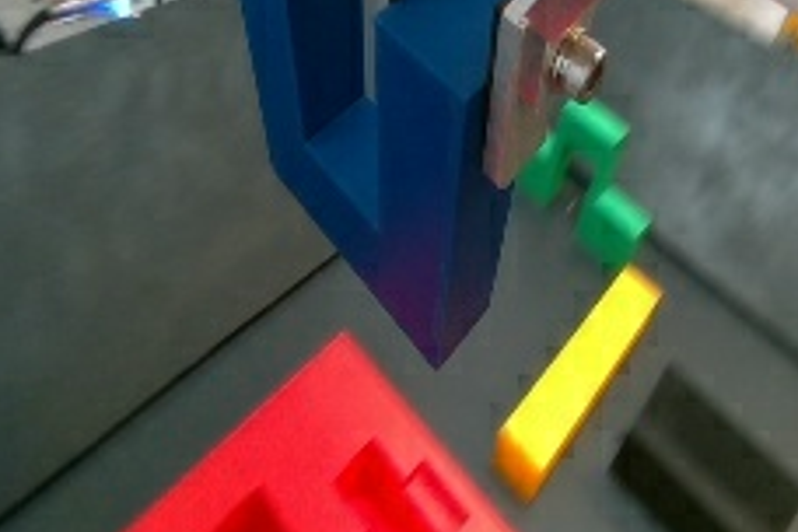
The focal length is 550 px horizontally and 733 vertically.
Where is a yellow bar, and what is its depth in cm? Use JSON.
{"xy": [551, 418], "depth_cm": 41.8}
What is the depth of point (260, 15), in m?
0.18
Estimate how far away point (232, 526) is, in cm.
33.6
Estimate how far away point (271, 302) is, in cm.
48.6
